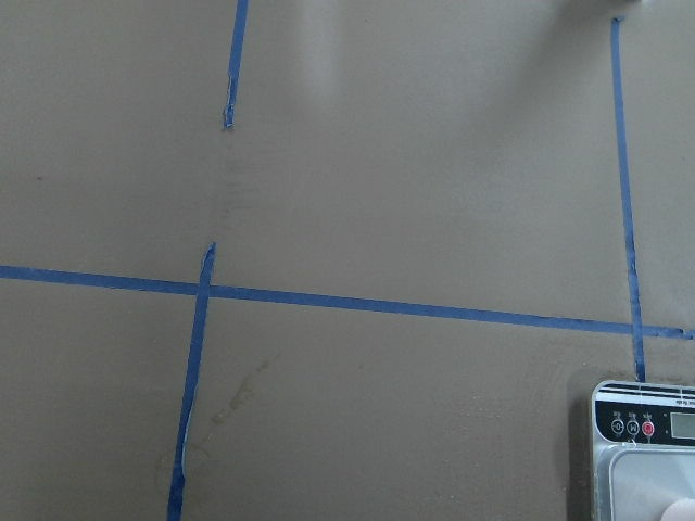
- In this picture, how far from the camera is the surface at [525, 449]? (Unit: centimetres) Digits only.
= 43.6
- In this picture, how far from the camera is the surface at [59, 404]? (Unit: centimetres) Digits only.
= 38.3
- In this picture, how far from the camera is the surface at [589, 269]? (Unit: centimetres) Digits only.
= 48.5
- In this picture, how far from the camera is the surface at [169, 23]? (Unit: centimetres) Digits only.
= 46.9
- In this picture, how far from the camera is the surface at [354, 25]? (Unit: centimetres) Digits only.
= 50.2
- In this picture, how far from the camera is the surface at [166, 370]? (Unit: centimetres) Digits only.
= 40.2
